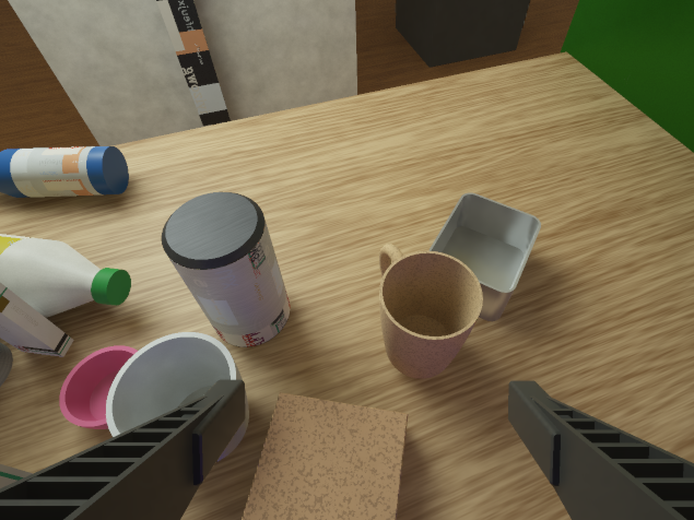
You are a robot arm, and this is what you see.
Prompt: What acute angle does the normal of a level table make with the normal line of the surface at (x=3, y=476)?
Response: About 90 degrees.

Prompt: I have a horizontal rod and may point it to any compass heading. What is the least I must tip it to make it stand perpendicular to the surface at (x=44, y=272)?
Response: About 59 degrees.

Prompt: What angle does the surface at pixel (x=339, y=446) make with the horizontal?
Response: About 0 degrees.

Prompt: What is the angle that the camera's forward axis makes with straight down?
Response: About 36 degrees.

